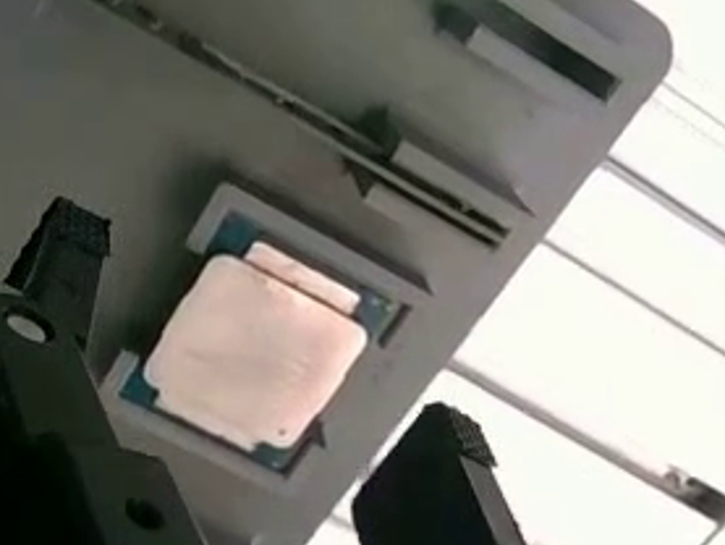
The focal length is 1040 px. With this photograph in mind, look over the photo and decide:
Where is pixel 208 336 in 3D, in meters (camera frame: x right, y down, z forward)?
(-0.036, 0.015, 0.239)

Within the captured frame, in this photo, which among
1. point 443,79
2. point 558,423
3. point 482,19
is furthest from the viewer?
point 558,423

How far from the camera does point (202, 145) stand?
0.236m

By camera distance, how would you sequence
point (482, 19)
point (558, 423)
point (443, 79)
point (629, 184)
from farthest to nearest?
1. point (558, 423)
2. point (629, 184)
3. point (443, 79)
4. point (482, 19)

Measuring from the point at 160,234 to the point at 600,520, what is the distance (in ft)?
0.493

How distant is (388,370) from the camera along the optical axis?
26.4 cm

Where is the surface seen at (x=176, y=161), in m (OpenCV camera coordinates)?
(-0.042, -0.025, 0.237)

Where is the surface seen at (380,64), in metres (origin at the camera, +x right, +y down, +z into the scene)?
(0.003, -0.044, 0.236)

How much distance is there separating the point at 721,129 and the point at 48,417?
20.5cm

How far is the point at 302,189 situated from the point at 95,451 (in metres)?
0.158

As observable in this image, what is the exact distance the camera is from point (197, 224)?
0.232 m

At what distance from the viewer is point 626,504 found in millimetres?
300

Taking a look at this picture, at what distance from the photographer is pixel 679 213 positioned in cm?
26.8

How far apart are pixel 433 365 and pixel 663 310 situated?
6.0cm

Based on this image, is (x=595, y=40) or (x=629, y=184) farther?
(x=629, y=184)

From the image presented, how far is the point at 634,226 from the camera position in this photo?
267 mm

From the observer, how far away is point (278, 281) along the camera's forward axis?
0.779ft

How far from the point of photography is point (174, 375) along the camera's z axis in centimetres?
24.2

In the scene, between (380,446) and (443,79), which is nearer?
(443,79)

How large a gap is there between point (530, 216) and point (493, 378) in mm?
61

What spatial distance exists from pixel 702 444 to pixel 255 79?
0.518 ft

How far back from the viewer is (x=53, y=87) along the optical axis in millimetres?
227

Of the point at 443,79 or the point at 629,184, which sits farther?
the point at 629,184
